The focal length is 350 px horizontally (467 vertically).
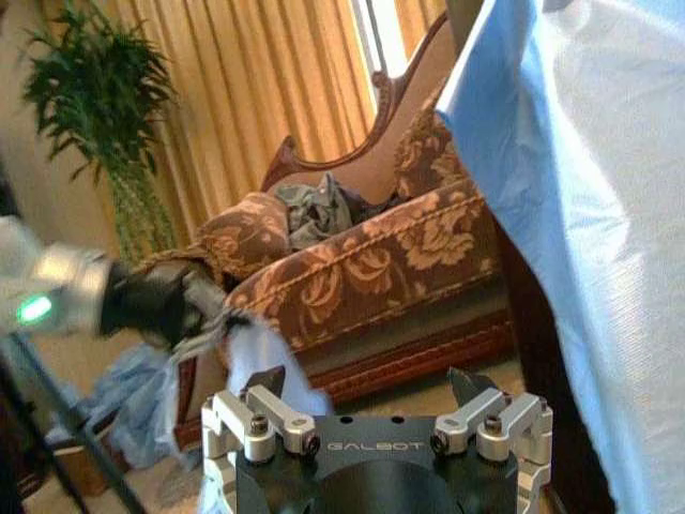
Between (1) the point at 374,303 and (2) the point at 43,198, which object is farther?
(2) the point at 43,198

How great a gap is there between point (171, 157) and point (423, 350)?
8.121 feet

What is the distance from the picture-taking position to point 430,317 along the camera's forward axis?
3.530 feet

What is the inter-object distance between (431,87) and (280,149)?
2.887 ft

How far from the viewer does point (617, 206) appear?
0.604 feet

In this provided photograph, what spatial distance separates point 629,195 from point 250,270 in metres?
1.153

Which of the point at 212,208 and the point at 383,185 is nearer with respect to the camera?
the point at 383,185

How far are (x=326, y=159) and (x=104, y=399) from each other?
1749 millimetres

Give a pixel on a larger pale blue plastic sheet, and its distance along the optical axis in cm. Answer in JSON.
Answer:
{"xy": [579, 202], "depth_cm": 19.6}

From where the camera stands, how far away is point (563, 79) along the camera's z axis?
0.206 metres

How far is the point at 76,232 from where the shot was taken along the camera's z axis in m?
2.520

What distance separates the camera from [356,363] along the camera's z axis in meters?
1.135

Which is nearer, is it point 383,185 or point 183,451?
point 183,451

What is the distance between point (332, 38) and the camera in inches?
94.87

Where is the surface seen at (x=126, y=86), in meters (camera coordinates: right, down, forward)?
(-1.232, -0.750, 1.931)

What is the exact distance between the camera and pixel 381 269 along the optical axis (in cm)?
100.9

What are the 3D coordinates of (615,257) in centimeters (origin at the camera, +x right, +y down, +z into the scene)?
(14.4, -0.3, 18.4)

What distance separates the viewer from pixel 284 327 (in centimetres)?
107.9
